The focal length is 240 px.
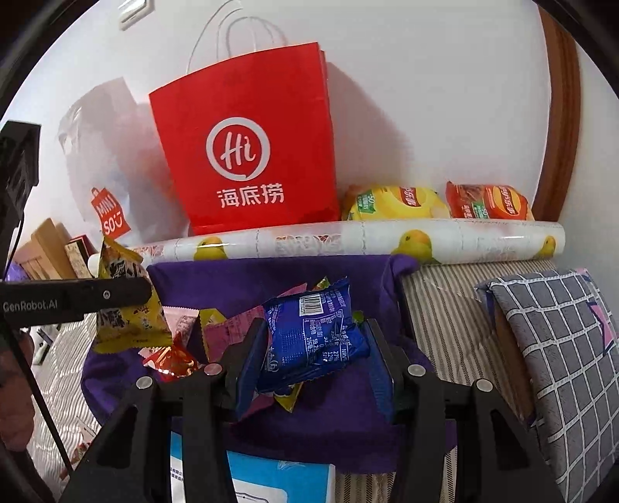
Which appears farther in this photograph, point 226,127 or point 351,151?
point 351,151

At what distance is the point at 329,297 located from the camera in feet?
0.406

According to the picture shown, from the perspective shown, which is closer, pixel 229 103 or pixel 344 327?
pixel 344 327

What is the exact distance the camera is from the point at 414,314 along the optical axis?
235mm

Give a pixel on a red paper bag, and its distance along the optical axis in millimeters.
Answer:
[248,155], 255 millimeters

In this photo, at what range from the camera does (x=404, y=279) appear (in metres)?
0.275

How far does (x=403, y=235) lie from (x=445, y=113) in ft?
0.793

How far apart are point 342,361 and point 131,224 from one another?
0.376 m

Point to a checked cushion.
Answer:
(561, 340)

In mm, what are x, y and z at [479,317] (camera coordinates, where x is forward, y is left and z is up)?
(215, -183, -60)

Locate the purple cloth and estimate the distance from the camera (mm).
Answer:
[348, 409], 158 mm

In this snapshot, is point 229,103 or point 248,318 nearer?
point 248,318

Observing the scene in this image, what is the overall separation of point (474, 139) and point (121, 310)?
1.671 feet

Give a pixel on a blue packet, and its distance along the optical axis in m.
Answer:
(313, 329), 0.104 m

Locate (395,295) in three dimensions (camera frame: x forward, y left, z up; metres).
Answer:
(0.221, -0.078, -0.031)

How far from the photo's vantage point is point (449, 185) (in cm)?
35.8

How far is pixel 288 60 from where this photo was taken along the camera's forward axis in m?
0.181

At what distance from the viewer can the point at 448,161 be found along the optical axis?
0.342 m

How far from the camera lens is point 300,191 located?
0.285 metres

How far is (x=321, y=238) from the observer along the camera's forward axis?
0.864ft

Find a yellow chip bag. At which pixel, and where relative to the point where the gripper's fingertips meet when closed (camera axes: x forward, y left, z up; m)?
(394,201), offset (0.195, -0.114, 0.127)

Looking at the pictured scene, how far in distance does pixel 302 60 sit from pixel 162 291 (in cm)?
33.4
